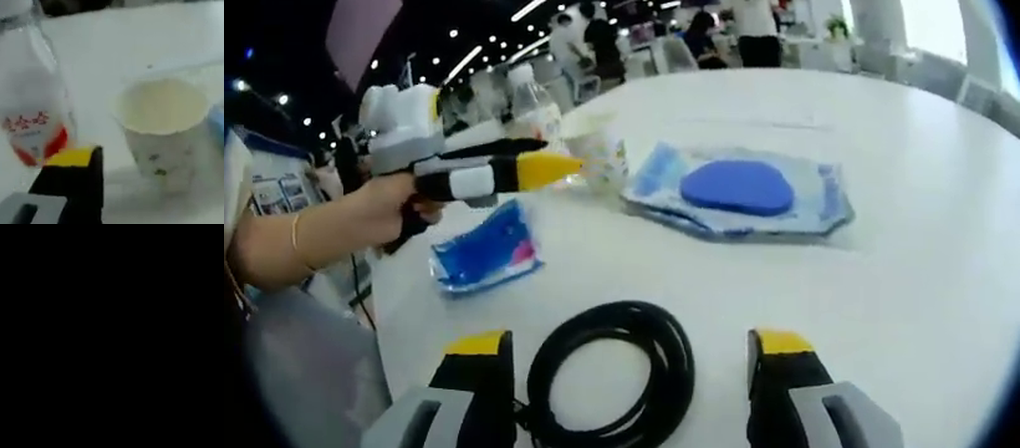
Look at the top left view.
How much more distant than the capped plastic bottle located at (24, 74) is the spot at (159, 165), in inches? Return JSON.
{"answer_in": 1.5}
How much more distant than the paper cup located at (162, 132) is the spot at (153, 121), in inches? Return JSON.
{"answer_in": 0.9}
How much more distant than the spot at (201, 61) is the spot at (116, 46), in inches? Return JSON.
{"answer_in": 4.9}
How much more distant than the spot at (73, 121) is the spot at (209, 37), in inches? Return JSON.
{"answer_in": 12.6}
How far off is the spot at (52, 131) from whoever took this picture, in inches? Return JSON.
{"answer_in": 5.6}
How much is the distance from the capped plastic bottle located at (24, 74) to the paper cup located at (162, 132), in inches? Return JSON.
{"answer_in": 3.5}
How far is the spot at (201, 61) located from the spot at (116, 46), in inches? Return JSON.
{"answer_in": 8.0}
